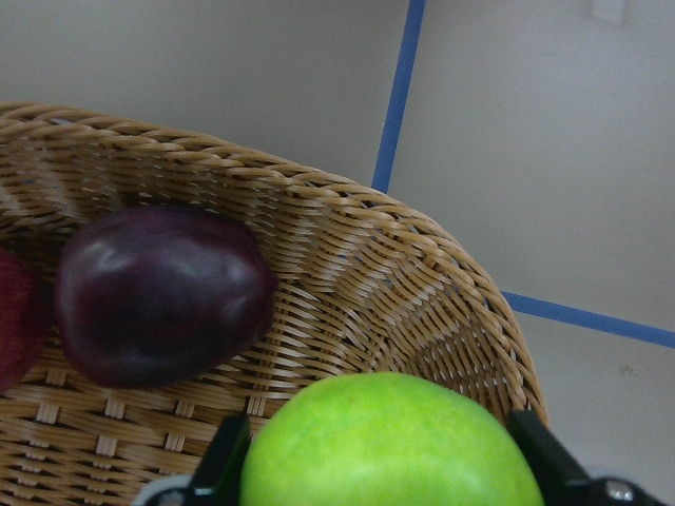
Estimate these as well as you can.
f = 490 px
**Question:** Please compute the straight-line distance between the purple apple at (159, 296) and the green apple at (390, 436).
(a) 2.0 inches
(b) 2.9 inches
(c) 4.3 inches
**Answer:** (c) 4.3 inches

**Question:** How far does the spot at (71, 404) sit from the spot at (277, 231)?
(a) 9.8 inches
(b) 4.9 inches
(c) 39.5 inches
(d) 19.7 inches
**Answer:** (b) 4.9 inches

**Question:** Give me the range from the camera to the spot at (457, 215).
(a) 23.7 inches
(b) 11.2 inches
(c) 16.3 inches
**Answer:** (b) 11.2 inches

